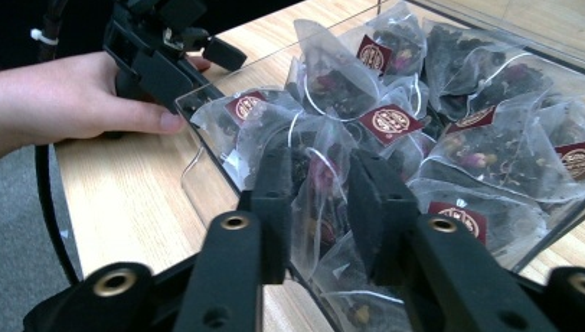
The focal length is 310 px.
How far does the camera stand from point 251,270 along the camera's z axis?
5.7cm

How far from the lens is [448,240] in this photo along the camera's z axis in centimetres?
6.6

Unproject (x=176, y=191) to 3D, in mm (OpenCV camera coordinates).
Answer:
(-88, 19, 240)

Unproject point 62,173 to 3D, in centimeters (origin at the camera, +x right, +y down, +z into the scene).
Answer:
(-19.1, 0.7, 26.0)

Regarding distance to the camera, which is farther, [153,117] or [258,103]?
[153,117]

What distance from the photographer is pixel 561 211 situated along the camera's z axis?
11.3 centimetres

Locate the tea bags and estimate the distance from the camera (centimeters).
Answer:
(417,127), 12.9 centimeters

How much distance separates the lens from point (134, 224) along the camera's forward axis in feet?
0.733

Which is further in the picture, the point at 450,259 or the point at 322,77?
the point at 322,77

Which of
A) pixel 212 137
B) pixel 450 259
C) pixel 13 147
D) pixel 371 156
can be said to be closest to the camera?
pixel 450 259

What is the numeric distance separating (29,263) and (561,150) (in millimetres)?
1149

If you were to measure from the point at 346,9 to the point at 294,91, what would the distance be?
29.3 cm

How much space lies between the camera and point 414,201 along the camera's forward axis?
74 mm

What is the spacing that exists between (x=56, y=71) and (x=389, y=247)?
26.4 cm

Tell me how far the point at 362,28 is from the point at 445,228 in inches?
5.31

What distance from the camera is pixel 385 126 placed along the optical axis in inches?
5.11

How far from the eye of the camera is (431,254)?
0.062 m

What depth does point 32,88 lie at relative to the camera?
0.220 metres
